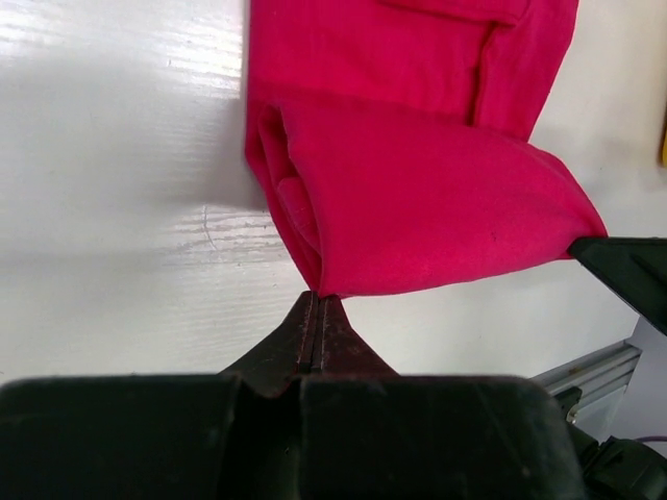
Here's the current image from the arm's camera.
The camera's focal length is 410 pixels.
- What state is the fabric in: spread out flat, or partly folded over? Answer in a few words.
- Partly folded over.
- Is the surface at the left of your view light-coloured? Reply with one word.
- Yes
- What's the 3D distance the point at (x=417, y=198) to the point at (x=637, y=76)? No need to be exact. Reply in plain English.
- approx 34 centimeters
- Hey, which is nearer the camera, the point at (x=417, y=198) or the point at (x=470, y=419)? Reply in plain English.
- The point at (x=470, y=419) is closer.
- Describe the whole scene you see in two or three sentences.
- A piece of red cloth lies on a whitish table, with part of it lifted and folded over. The dark gripper at the bottom meets one corner of the cloth, and another dark pointed tip at the right meets another corner. A bit of something yellow shows at the right edge, and a metallic rail and some dark equipment are visible at the lower right.
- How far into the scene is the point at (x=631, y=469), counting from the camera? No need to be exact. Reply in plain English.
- It's roughly 41 centimeters from the lens.
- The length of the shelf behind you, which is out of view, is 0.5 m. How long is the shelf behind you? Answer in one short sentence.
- The shelf behind me is 0.5 m long.
